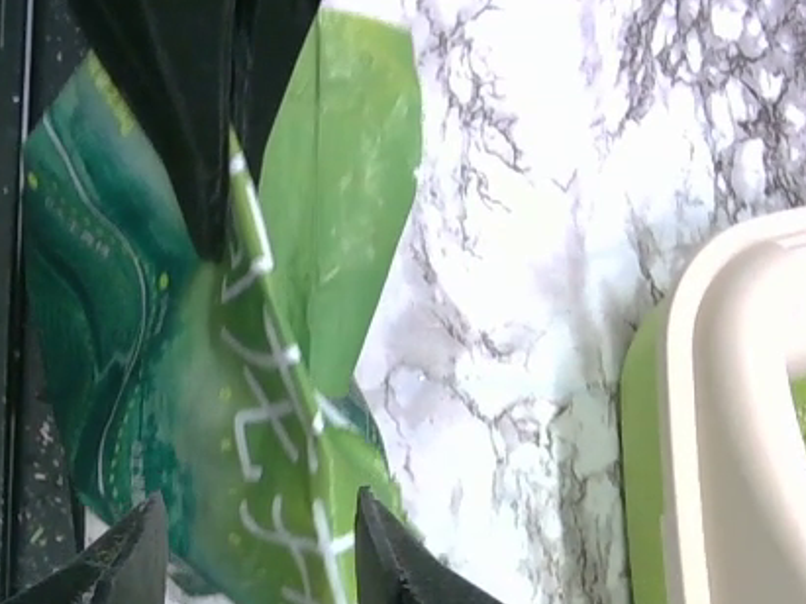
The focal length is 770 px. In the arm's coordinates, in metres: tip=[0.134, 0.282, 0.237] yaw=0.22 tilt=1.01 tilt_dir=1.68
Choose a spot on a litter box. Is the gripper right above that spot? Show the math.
Litter box: pixel (799, 295)
Where the gripper would land: (230, 517)
Offset right in the picture: about 0.250 m
Offset up in the picture: about 0.092 m
Picture right, in the arm's axes = (cos(yaw), sin(yaw)) = (cos(0.22), sin(0.22)) = (0.976, 0.218)
Picture up, in the arm's axes = (-sin(yaw), cos(yaw)) = (-0.218, 0.976)
Move = offset right * picture right + offset up * picture up = 0.250 * (0.976, 0.218) + 0.092 * (-0.218, 0.976) = (0.224, 0.144) m
New position = tip + move = (0.134, 0.282) + (0.224, 0.144) = (0.358, 0.426) m
Length of the move = sqrt(0.224^2 + 0.144^2) = 0.266 m
Lined up (within 0.02 m)? 0.266 >= 0.02, so no
